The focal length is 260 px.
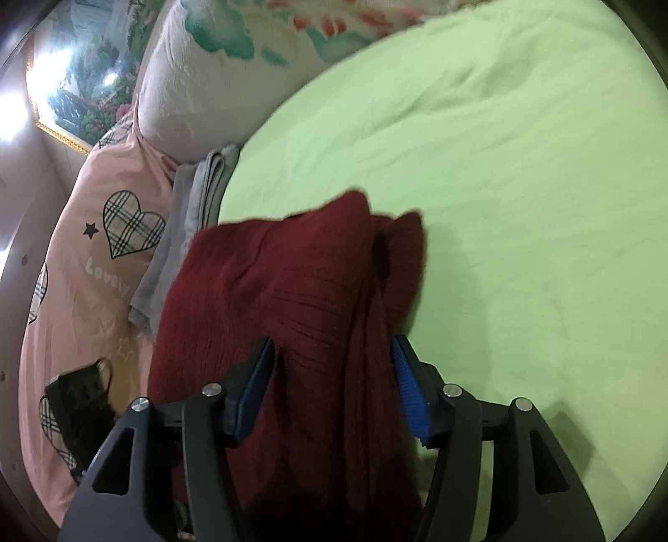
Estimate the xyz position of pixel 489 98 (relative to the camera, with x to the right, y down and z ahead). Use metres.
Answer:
(0.135, -0.152, 0.149)

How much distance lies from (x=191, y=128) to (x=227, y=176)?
7.32 inches

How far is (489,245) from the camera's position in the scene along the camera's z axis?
0.415ft

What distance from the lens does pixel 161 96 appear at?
1.307 feet

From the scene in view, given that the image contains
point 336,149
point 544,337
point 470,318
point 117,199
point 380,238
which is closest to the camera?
point 544,337

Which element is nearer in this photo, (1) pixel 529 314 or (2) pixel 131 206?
(1) pixel 529 314

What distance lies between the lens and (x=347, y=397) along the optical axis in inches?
4.37

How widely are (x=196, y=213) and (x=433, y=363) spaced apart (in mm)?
530

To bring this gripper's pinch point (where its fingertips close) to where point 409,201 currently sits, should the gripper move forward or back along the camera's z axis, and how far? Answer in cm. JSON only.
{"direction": "forward", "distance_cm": 5.2}

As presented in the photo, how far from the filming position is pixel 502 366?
9.8cm

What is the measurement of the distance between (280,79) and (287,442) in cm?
52.2

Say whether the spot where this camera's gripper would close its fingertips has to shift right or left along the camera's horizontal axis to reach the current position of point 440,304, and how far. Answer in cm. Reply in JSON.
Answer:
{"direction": "right", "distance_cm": 6.2}

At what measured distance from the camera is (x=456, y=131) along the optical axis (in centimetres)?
16.6

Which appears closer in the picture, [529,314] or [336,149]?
[529,314]

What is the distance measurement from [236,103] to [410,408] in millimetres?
580

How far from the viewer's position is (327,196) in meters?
0.25

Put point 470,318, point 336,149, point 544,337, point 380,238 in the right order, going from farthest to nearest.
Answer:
point 336,149 > point 380,238 > point 470,318 > point 544,337

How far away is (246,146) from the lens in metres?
0.50

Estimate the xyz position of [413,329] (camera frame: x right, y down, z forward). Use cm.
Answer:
(4.9, 3.1, 14.4)

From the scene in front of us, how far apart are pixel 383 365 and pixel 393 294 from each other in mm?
46

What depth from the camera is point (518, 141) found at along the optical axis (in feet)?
0.41

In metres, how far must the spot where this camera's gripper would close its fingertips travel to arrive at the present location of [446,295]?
0.07

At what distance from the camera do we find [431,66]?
19.2cm

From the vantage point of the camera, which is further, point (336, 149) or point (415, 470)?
point (336, 149)

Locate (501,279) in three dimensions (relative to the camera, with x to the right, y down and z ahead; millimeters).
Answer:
(90, 1, 115)

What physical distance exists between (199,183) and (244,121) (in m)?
0.17

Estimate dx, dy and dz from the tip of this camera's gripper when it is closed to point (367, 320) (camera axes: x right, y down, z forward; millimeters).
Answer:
(18, -14, 0)
